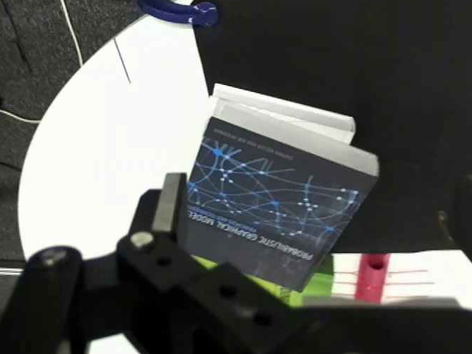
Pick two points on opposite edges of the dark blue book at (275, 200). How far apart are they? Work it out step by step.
Actual size ~ 20.5 cm
Edge pixels: (192, 170), (345, 226)
Size in the image = sqrt((345 - 192)**2 + (226 - 170)**2) = 163 px
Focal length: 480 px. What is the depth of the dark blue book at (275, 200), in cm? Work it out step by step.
Distance from the camera = focal length * actual size / size in the image = 480 * 20.5 / 163 = 60.4 cm
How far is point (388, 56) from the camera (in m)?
0.568
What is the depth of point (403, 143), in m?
0.631
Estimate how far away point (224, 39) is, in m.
0.589
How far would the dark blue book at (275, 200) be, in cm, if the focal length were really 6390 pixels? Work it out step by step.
Distance from the camera = focal length * actual size / size in the image = 6390 * 20.5 / 163 = 803.7 cm
